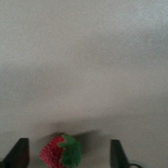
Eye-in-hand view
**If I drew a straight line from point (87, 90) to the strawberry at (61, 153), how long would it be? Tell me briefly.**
5.6 cm or so.

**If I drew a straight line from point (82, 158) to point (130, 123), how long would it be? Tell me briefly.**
5.6 cm or so.

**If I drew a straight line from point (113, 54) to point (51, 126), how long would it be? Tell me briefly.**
8.4 cm or so.

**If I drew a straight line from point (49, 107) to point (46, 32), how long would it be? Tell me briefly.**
6.5 cm or so.

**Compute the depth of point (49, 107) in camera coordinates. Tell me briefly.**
Somewhere near 17.2 cm.

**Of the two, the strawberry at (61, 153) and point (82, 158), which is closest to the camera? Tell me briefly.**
the strawberry at (61, 153)

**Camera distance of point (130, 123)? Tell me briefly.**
17.8 cm, roughly.

